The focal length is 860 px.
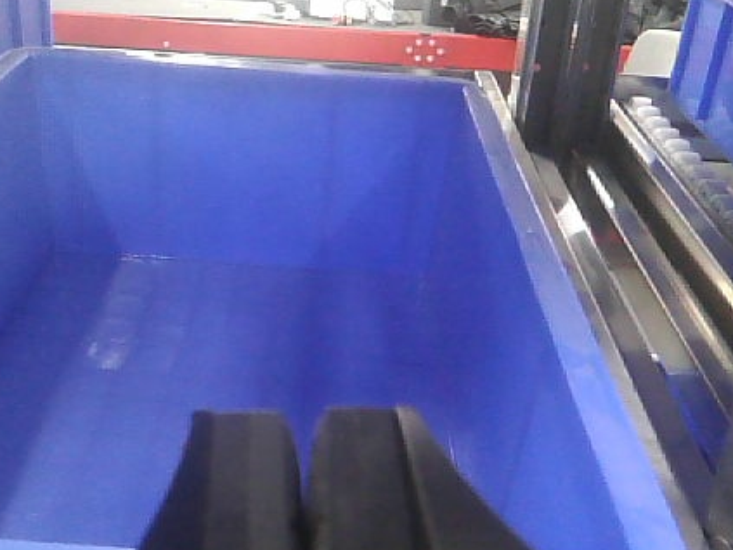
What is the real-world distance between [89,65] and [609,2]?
594 mm

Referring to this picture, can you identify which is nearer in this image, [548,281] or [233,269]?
[548,281]

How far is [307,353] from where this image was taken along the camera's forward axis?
0.606 meters

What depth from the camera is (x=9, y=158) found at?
58.4 centimetres

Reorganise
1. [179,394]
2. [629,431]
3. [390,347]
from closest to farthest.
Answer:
[629,431]
[179,394]
[390,347]

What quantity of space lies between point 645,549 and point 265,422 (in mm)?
201

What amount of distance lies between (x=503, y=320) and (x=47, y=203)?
39.2 centimetres

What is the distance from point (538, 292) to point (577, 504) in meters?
0.103

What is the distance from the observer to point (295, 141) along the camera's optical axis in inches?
26.27

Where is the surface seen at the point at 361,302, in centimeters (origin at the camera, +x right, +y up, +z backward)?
(-0.4, -2.1, -66.8)

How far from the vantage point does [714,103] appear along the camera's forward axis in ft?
3.267

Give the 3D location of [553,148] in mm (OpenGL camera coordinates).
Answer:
(210, 144, -987)

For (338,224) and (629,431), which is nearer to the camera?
(629,431)

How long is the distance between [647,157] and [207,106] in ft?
1.583

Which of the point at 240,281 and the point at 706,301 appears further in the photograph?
the point at 706,301

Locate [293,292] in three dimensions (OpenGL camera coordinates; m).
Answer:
(-0.057, -0.014, -0.671)

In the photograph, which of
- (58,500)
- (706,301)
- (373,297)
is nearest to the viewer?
(58,500)

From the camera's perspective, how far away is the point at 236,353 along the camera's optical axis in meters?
0.598

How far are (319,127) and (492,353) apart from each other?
0.888 feet

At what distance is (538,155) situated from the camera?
973mm

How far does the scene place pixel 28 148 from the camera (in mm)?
615

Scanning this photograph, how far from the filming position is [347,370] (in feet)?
1.951

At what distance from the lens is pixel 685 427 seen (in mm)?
584
